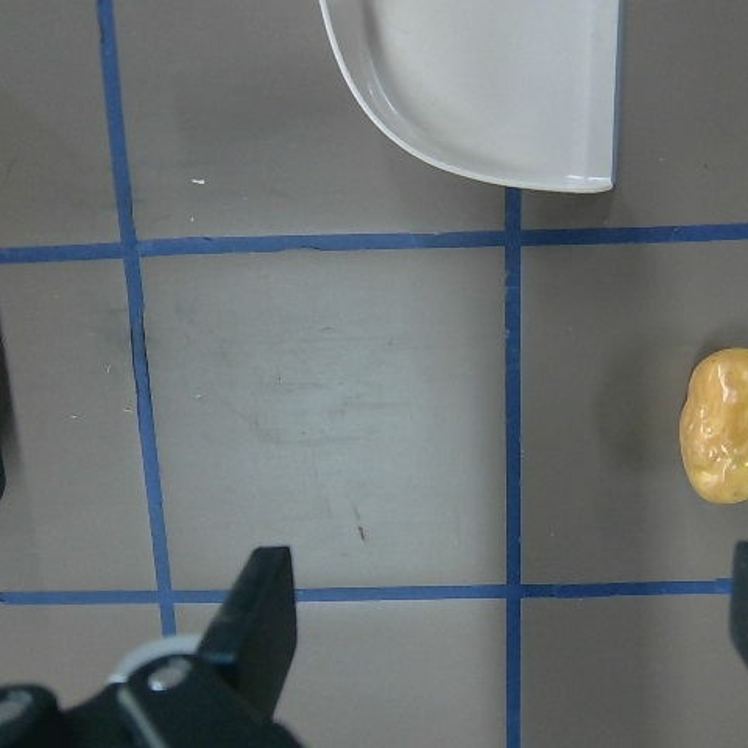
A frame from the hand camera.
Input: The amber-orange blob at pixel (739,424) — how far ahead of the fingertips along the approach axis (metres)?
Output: 0.263 metres
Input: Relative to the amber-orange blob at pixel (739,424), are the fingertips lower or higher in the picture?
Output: lower
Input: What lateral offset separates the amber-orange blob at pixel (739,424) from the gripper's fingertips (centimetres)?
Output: 14.5 centimetres right
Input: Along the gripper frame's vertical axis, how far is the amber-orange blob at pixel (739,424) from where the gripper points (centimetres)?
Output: 4.6 centimetres down
